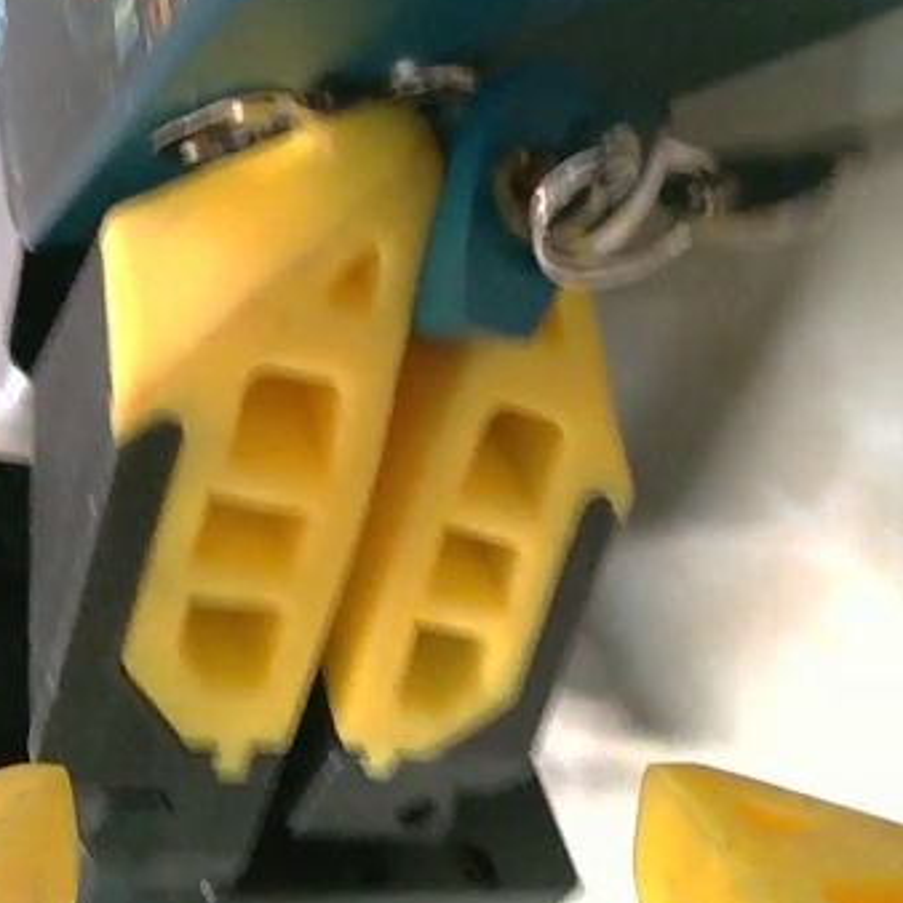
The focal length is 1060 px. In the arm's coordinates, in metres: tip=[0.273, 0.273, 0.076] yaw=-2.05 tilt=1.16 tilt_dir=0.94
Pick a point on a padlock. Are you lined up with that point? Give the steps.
Padlock: pixel (474, 228)
Going straight down, the gripper lands at: (886, 655)
Offset right in the image ≈ -0.007 m
Offset up in the image ≈ 0.050 m
Image right, in the arm's axes = (cos(yaw), sin(yaw)) = (cos(-2.05), sin(-2.05)) = (-0.461, -0.887)
Image up, in the arm's axes = (-sin(yaw), cos(yaw)) = (0.887, -0.461)
Move = offset right × image right + offset up × image up = -0.007 × (-0.461, -0.887) + 0.050 × (0.887, -0.461) = (0.048, -0.017) m
Goal = tip + move = (0.273, 0.273) + (0.048, -0.017) = (0.321, 0.256) m
Length of the move = √(0.048² + (-0.017)²) = 0.051 m
Lined up (within 0.02 m)? 0.051 ≥ 0.02, so no
